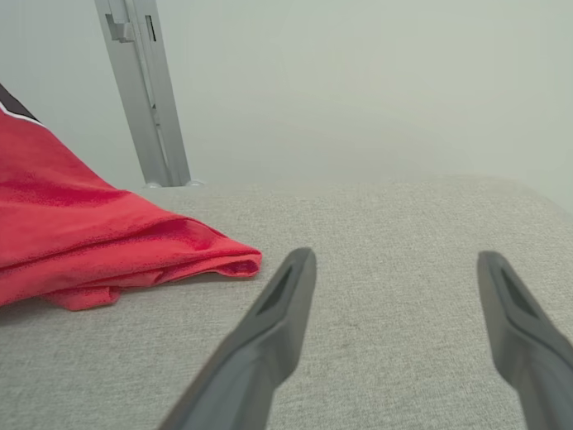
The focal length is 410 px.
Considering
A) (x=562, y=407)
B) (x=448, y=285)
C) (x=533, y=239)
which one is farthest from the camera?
(x=533, y=239)

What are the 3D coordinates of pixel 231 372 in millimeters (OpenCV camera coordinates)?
(-9, 28, 75)

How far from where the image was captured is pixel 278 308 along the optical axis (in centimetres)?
8.9

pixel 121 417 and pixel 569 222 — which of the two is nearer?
pixel 121 417

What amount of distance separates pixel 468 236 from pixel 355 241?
10.0 cm

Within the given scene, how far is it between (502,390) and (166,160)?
2.167 ft

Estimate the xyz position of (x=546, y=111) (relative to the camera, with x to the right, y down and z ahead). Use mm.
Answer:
(489, -201, 698)

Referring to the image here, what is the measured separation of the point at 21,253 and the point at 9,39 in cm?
53.1

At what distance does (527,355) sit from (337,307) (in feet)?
0.665

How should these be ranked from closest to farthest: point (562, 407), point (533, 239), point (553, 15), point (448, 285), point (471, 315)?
point (562, 407) → point (471, 315) → point (448, 285) → point (533, 239) → point (553, 15)

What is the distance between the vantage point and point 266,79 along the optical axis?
2.234 feet

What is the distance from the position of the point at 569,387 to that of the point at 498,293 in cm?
2.5

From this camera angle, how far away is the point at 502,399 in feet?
0.644

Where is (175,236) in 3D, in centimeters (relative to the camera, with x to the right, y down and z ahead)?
(-7.3, 1.5, 30.0)

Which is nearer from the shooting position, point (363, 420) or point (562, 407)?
point (562, 407)

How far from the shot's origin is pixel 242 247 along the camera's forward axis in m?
0.298

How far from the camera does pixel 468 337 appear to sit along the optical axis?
0.234 m

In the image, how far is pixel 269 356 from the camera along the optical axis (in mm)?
82

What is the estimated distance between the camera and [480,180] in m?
0.443

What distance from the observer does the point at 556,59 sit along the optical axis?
65.2 centimetres

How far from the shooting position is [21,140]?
30.1 centimetres

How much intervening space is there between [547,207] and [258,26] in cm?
48.9

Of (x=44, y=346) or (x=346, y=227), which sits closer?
(x=44, y=346)
